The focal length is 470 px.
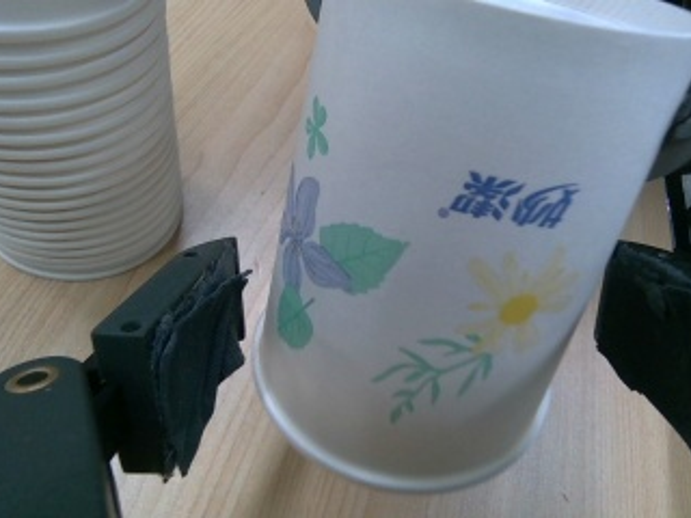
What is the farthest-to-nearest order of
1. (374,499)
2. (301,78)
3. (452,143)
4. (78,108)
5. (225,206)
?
(301,78)
(225,206)
(374,499)
(78,108)
(452,143)

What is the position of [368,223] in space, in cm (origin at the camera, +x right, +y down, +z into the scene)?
(0.3, -0.5, 6.8)

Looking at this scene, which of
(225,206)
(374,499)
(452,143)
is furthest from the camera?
(225,206)

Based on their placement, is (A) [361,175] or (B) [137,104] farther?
(B) [137,104]

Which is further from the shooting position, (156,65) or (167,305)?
(156,65)

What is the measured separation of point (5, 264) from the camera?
178 mm

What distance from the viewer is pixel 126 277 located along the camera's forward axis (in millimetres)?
184

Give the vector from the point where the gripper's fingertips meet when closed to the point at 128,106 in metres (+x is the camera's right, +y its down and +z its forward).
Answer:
(-0.076, -0.044, 0.022)

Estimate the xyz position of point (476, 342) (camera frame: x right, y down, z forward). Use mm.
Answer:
(21, 13, 73)

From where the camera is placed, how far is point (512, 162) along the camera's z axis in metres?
0.059

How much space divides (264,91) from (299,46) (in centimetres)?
5.1

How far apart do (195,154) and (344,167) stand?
0.176 meters

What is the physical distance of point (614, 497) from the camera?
176 mm

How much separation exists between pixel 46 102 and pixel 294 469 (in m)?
0.129

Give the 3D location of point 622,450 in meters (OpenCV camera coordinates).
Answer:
(0.116, 0.080, 0.188)

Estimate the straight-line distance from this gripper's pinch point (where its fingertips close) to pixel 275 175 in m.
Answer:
0.134

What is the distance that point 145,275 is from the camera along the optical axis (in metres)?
0.187

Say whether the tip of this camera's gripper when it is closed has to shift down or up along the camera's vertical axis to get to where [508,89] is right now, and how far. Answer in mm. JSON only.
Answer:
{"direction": "up", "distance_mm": 22}

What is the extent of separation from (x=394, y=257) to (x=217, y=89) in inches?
8.53

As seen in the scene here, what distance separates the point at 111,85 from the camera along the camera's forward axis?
0.124 metres

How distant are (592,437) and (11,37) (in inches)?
8.97

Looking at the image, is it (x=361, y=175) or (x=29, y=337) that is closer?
(x=361, y=175)

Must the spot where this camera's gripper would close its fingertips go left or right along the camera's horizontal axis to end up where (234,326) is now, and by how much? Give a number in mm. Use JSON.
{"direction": "left", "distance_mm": 38}

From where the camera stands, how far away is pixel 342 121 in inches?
2.60

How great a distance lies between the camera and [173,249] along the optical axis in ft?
0.640

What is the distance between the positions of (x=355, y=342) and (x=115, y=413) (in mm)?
35

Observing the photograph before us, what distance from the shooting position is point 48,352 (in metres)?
0.164
